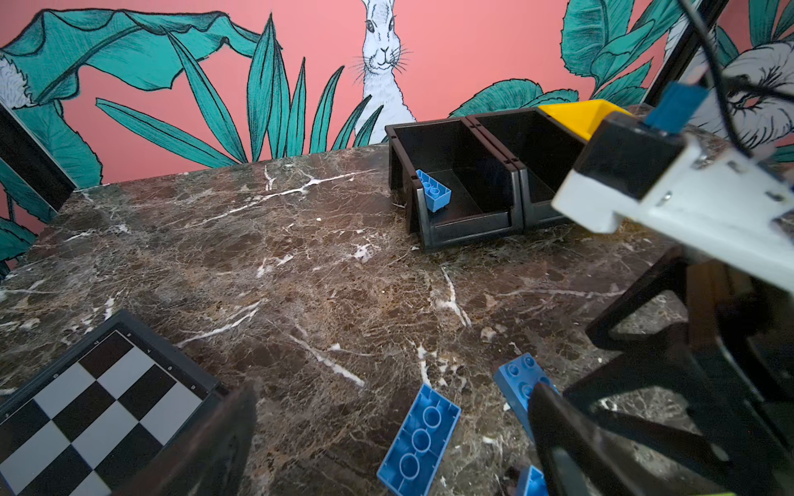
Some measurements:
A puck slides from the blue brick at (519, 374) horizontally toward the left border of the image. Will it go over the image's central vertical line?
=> Yes.
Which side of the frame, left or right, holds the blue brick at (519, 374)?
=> Right.
